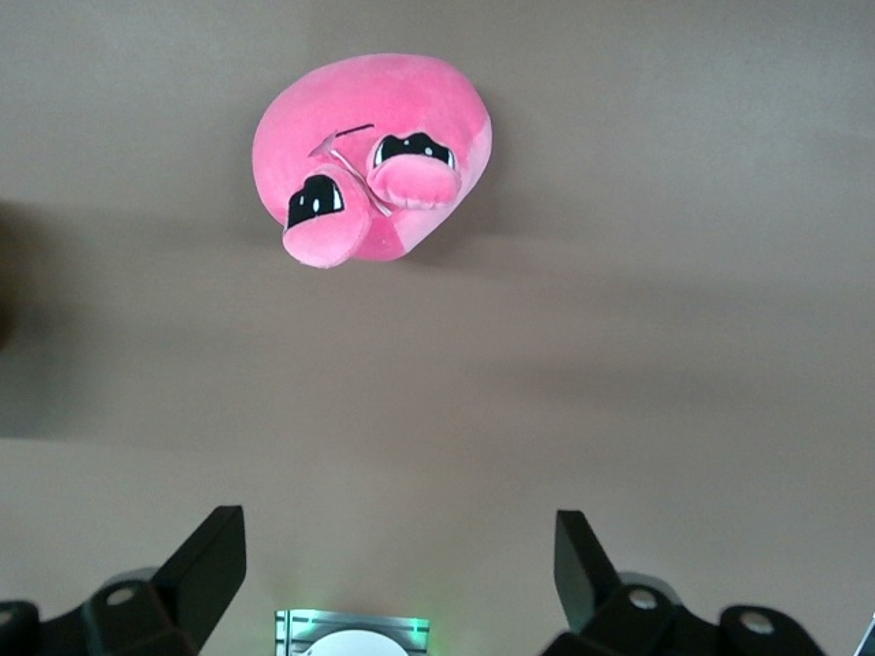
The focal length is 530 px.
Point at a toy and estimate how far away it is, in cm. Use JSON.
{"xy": [375, 144], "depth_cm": 32.0}
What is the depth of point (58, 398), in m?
0.56
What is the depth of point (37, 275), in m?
0.52
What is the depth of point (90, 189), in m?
0.49
